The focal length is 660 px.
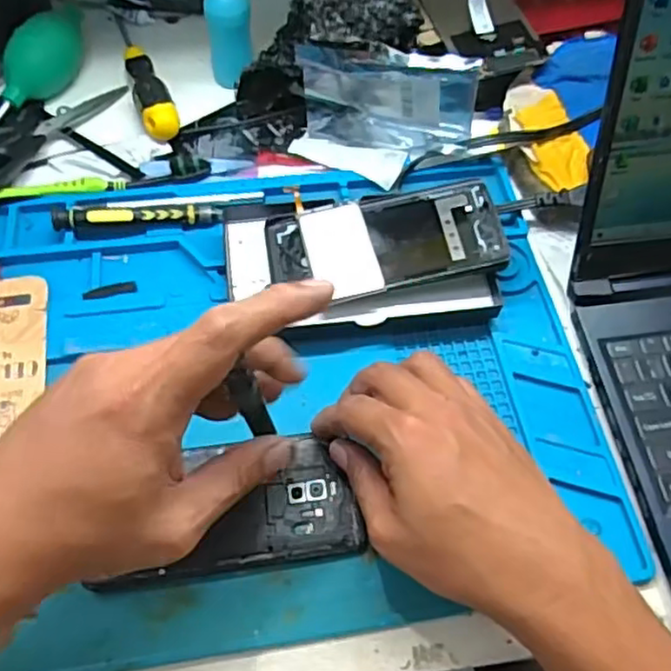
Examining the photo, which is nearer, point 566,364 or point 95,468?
point 95,468

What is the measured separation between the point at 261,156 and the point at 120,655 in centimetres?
36.2

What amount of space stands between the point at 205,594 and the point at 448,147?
35.4 cm

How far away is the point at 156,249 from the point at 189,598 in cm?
23.7

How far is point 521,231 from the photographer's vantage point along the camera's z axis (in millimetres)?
491

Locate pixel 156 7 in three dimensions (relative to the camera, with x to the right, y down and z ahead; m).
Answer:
(-0.162, -0.298, 0.602)

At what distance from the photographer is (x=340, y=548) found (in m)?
0.367

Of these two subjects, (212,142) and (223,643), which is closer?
(223,643)

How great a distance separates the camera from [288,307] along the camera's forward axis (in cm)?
26.7

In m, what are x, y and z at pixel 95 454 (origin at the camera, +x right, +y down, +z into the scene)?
(-0.092, 0.046, 0.254)

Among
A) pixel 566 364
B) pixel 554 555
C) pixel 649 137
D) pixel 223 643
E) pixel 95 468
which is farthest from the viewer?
pixel 566 364

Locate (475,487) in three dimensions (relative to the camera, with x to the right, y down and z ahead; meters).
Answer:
(0.063, 0.068, 0.299)

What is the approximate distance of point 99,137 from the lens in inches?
20.59

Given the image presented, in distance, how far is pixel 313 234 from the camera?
457 millimetres

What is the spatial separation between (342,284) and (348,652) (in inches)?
8.58

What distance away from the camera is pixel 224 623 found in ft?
1.164

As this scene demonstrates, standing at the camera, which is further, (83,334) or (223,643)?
(83,334)

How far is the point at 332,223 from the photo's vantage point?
0.458 m

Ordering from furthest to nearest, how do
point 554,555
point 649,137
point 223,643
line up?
point 649,137 → point 223,643 → point 554,555

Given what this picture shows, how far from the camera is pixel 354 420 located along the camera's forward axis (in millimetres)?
342

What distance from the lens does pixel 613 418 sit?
0.412 metres

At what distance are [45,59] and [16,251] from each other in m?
0.177

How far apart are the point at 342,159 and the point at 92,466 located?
0.333 m
